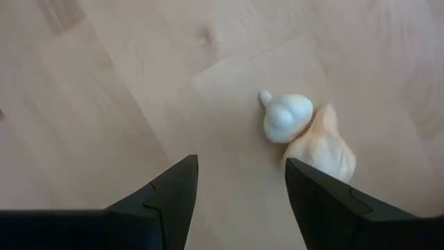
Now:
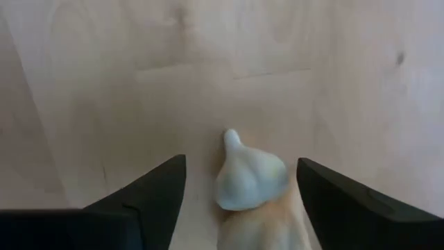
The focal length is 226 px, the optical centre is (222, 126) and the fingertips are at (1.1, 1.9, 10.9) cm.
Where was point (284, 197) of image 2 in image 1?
[317, 120]
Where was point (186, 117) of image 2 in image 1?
[231, 93]
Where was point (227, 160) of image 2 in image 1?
[267, 109]
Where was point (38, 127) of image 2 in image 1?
[150, 131]
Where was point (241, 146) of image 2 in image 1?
[272, 99]
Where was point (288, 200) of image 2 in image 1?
[321, 118]
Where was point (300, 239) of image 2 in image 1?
[339, 143]
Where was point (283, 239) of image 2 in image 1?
[324, 144]
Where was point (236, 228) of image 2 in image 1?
[290, 151]
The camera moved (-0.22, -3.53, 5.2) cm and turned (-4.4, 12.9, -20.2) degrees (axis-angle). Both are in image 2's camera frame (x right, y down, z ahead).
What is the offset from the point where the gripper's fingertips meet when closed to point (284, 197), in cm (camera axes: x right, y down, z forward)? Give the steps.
In image 1: (317, 120)
Lens distortion: small
With the camera's turn undone = (317, 120) rotated by (4.4, -12.9, 20.2) degrees = (262, 126)
Parallax in y = 126 - 197 = -71 px
Pixels from centre = 126 - 126 = 0 px
Depth = (focal length * move down - pixels from centre * move ahead) / parallax = (226 * (-3.53) - 0 * 5.2) / (-71) = (-797.78 - 0) / (-71) = -797.78 / (-71) = 11.2 cm
Right of the camera = (x - centre x) * depth / focal length = (284 - 222) * 11.2 / 226 = 3.1 cm
Down from the camera = (y - centre y) * depth / focal length = (197 - 126) * 11.2 / 226 = 3.5 cm
Offset = (right, down, depth) - fingertips = (3.1, 3.5, 11.2) - (1.1, 1.9, 10.9) = (2.0, 1.6, 0.3) cm
Would closing now pinch that exact spot? maybe
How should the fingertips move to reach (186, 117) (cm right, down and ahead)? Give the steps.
In image 1: (231, 93)
Lens distortion: small
With the camera's turn undone = (231, 93) rotated by (4.4, -12.9, 20.2) degrees = (195, 71)
Parallax in y = 71 - 117 = -46 px
Pixels from centre = 71 - 126 = -55 px
Depth = (focal length * move down - pixels from centre * move ahead) / parallax = (226 * (-3.53) - (-55) * 5.2) / (-46) = (-797.78 - (-286)) / (-46) = -511.78 / (-46) = 11.1 cm
Right of the camera = (x - centre x) * depth / focal length = (186 - 222) * 11.1 / 226 = -1.8 cm
Down from the camera = (y - centre y) * depth / focal length = (117 - 126) * 11.1 / 226 = -0.4 cm
Offset = (right, down, depth) - fingertips = (-1.8, -0.4, 11.1) - (1.1, 1.9, 10.9) = (-2.9, -2.3, 0.2) cm
Would closing now pinch that exact spot? no
